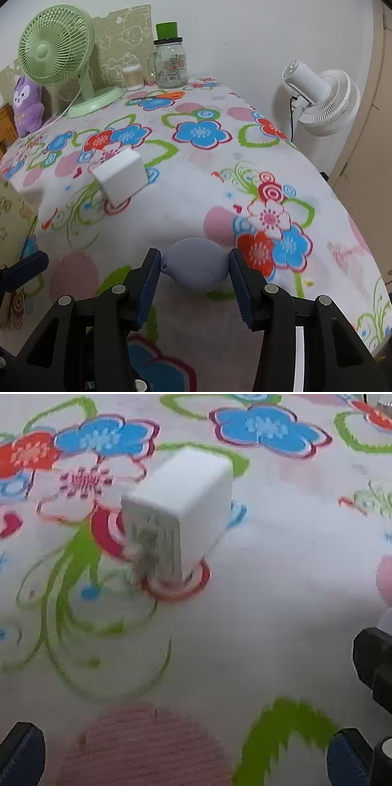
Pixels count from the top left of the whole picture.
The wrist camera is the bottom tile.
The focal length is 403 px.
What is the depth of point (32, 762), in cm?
10.1
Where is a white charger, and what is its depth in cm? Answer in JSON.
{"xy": [177, 521], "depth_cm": 14.0}
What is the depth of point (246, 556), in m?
0.177
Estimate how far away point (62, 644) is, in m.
0.151
